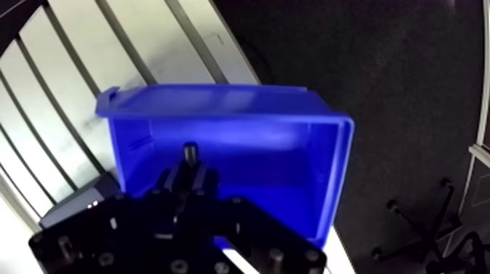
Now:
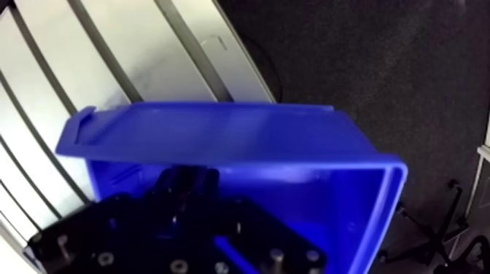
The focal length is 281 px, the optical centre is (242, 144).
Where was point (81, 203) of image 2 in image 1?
[97, 174]
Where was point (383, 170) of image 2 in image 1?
[336, 124]
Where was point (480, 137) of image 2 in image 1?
[471, 136]
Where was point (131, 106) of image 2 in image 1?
[148, 87]
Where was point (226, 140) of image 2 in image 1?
[222, 104]
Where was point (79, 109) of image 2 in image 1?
[103, 90]
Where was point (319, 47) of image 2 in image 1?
[312, 49]
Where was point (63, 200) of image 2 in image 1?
[81, 172]
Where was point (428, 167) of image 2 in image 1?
[420, 165]
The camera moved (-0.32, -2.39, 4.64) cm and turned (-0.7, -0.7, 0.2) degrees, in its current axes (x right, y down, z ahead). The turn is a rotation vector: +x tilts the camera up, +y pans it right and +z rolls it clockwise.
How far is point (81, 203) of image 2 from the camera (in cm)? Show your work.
Match in image 1: (97, 174)
Lens distortion: too large to triangulate
Depth by eye ≈ 21.2 cm
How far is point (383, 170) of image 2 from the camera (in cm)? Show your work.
Match in image 1: (336, 124)
Lens distortion: too large to triangulate
Depth by eye ≈ 10.9 cm
